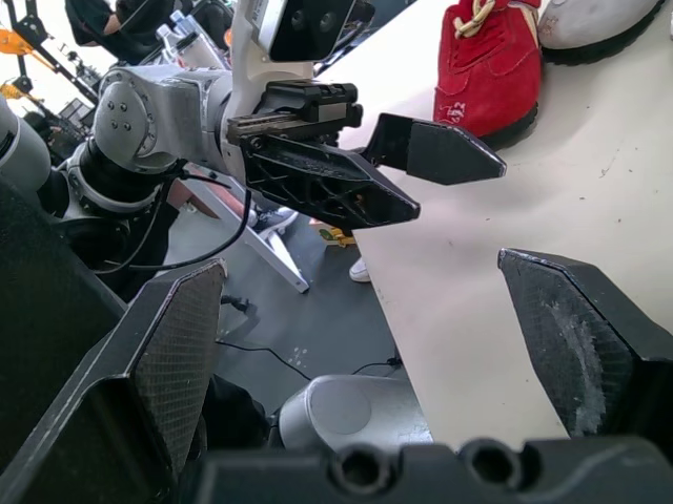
Given the surface at column 655, row 243 and the surface at column 620, row 102, return the one farther from the camera. Reply in plain English. Of the surface at column 655, row 243 and the surface at column 620, row 102, the more distant from the viewpoint is the surface at column 620, row 102.
What distance separates the red shoe at column 494, row 64 from the camera? Reply in plain English. Relative to the camera, the red shoe at column 494, row 64 sits at a depth of 252 mm.
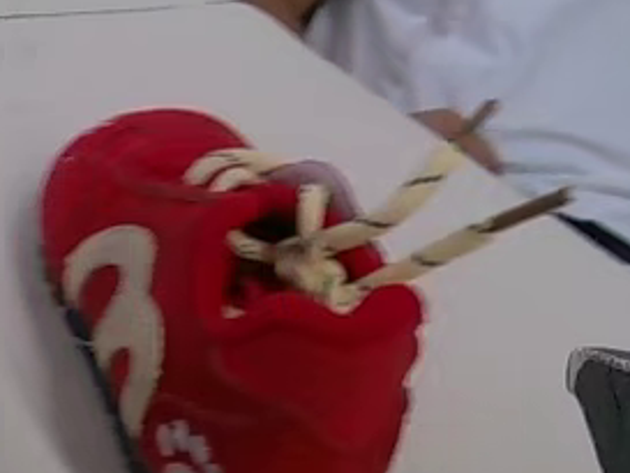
Given the surface at column 285, row 314 and the surface at column 264, row 220, return the one farther from the camera. Reply in plain English. Of the surface at column 285, row 314 and the surface at column 264, row 220, the more distant from the viewpoint is the surface at column 264, row 220.
What distance separates the surface at column 24, row 54 from the camera? Reply in plain English. Relative to the camera, the surface at column 24, row 54 sits at a depth of 387 mm.
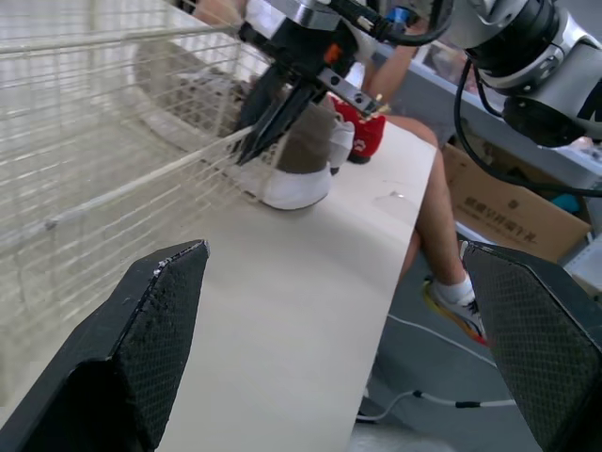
Given the surface at column 55, row 206 and the surface at column 102, row 113, return the one farther from the camera. Reply in plain English. Of the surface at column 55, row 206 and the surface at column 102, row 113, the more distant from the viewpoint is the surface at column 102, row 113.
What distance separates the surface at column 450, row 230 from the camera? Reply in plain English. Relative to the camera, the surface at column 450, row 230 sits at a depth of 902 mm.
